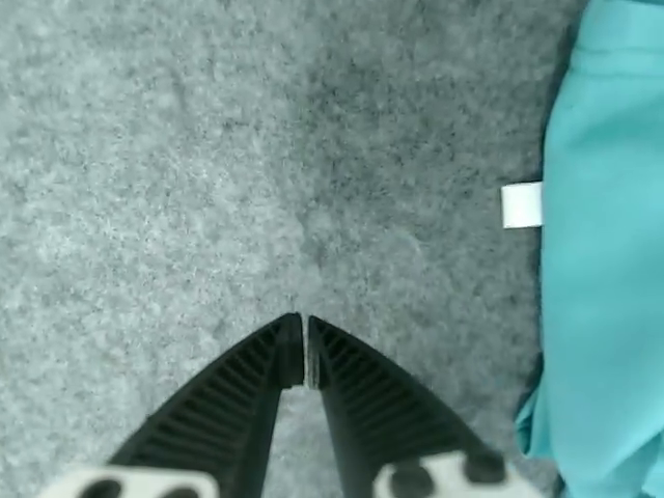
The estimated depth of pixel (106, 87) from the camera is 5.4 inches.
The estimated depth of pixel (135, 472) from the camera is 2.9 inches.
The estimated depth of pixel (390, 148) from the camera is 5.8 inches.
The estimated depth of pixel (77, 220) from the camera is 6.0 inches.
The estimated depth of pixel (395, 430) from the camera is 3.5 inches.
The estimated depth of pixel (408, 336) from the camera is 6.7 inches.
